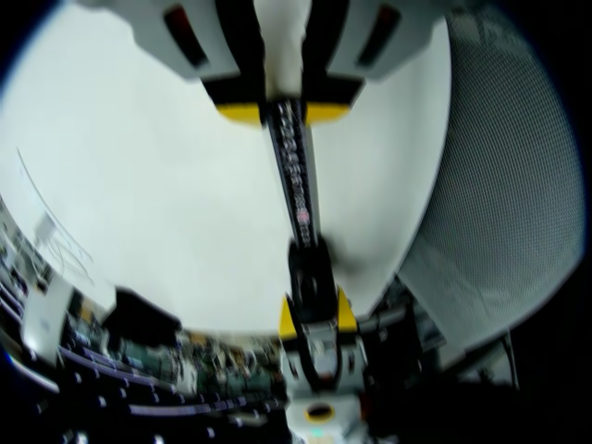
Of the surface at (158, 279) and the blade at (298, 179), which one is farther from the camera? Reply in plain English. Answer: The surface at (158, 279) lies farther out.
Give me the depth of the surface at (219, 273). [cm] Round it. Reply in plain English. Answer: The camera is 26 cm from the surface at (219, 273).
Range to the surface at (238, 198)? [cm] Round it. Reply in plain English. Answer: Roughly 17 cm from the viewpoint.
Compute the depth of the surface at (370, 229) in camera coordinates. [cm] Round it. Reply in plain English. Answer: It's roughly 21 cm from the lens.
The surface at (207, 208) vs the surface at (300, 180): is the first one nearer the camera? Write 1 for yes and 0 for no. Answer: 0
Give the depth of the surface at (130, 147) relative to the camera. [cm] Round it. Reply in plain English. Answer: It's roughly 12 cm from the lens.
